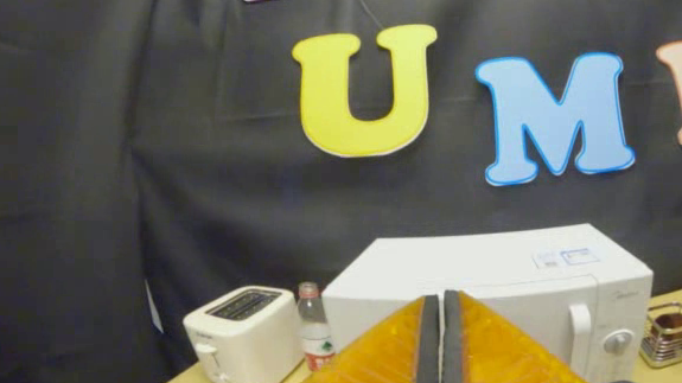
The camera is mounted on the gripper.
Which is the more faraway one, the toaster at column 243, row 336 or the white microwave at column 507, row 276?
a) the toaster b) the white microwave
a) the toaster
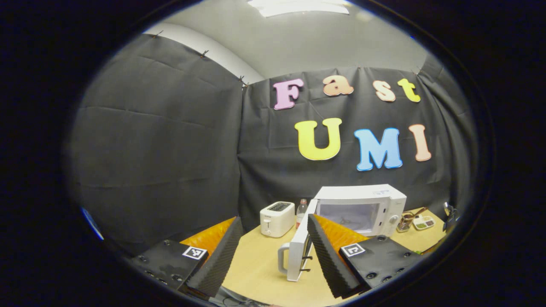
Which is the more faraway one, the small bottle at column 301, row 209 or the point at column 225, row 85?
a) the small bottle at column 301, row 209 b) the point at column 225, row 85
b) the point at column 225, row 85
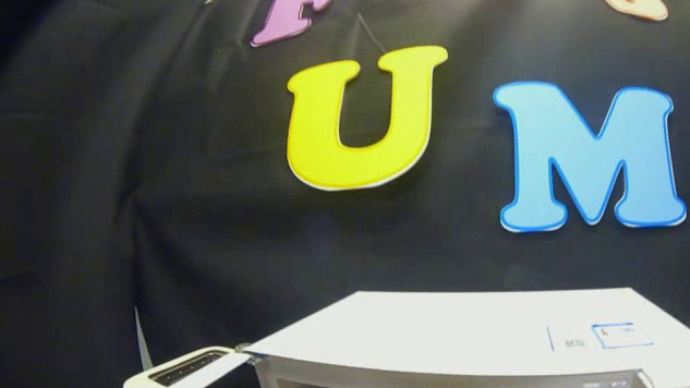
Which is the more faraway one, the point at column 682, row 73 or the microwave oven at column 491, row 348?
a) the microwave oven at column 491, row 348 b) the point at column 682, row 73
b) the point at column 682, row 73
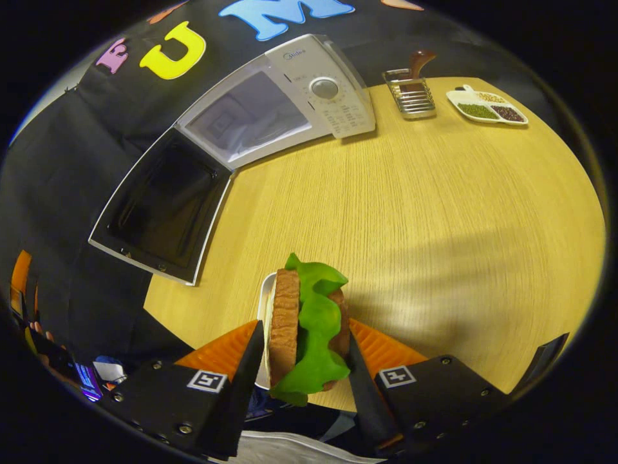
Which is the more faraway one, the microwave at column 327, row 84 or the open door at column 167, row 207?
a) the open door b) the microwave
a) the open door
